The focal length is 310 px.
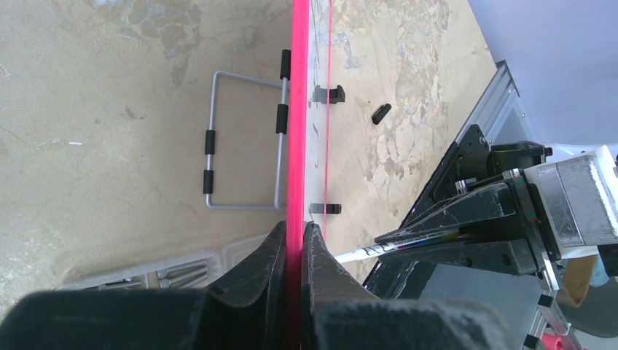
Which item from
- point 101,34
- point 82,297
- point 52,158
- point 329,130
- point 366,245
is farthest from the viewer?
point 366,245

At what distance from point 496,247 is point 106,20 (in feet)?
1.255

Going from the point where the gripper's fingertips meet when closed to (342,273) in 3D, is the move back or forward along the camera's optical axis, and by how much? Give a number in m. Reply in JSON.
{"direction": "back", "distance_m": 0.062}

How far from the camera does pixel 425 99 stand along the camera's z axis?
1.813ft

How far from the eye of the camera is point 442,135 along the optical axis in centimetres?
57.6

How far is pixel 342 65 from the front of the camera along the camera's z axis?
0.446 m

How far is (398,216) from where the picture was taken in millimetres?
511

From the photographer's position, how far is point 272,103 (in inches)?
15.24

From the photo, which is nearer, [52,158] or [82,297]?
[82,297]

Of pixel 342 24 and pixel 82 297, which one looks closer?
pixel 82 297

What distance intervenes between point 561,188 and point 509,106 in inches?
25.50

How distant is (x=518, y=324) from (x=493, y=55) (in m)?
0.620

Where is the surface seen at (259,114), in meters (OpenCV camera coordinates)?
(-0.066, -0.076, 0.377)

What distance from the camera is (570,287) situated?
45.98 inches

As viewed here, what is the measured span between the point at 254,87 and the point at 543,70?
25.39 inches

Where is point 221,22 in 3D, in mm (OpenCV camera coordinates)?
(-105, -176, 352)

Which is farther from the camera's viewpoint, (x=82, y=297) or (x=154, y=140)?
(x=154, y=140)

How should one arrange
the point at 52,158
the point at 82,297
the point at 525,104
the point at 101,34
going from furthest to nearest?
the point at 525,104 > the point at 101,34 > the point at 52,158 > the point at 82,297

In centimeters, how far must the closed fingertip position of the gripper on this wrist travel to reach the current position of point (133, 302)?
11.7

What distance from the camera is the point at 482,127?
0.648 metres

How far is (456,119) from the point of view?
1.978 ft

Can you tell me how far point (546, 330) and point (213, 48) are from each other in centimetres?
101.1

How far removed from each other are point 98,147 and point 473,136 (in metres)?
0.620

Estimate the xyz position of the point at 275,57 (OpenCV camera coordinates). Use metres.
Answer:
(-0.048, -0.149, 0.390)

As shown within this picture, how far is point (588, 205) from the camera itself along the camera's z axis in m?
0.148

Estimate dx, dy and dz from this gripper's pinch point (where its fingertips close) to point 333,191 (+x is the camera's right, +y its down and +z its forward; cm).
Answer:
(3.5, -0.5, 29.1)

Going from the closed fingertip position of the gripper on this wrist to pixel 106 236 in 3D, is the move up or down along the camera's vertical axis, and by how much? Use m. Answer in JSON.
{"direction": "down", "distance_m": 0.031}
